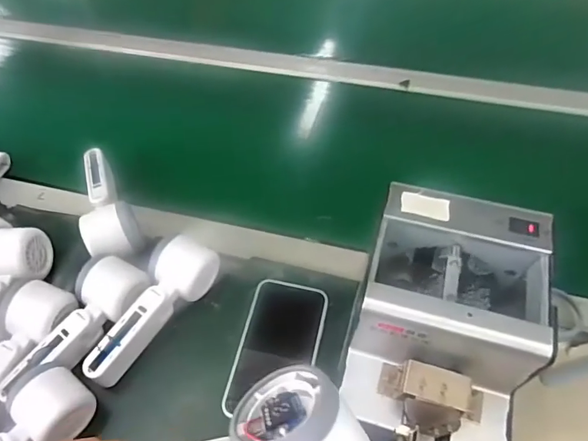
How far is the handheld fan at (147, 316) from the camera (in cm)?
45.4
